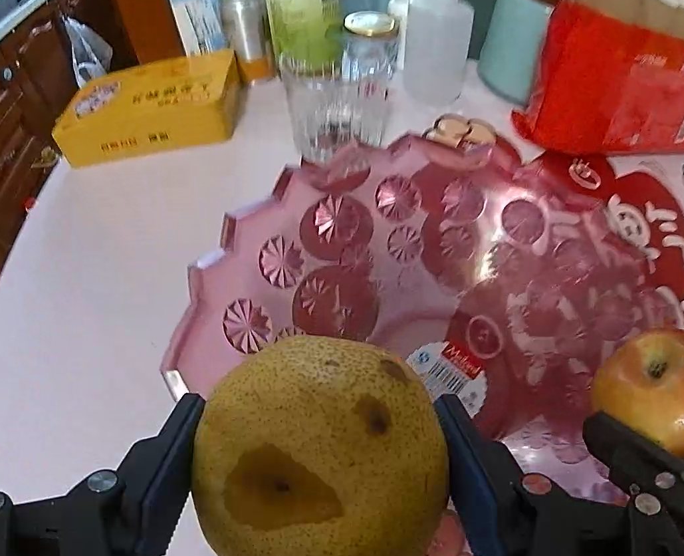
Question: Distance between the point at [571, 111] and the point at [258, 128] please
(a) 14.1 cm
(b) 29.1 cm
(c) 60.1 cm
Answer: b

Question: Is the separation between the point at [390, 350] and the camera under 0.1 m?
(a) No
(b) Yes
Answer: a

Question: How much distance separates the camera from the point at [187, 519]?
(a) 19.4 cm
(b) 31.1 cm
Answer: a

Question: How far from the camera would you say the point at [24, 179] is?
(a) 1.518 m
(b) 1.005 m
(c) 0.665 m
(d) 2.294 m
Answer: b

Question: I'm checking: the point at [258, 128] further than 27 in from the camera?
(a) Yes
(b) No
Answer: b

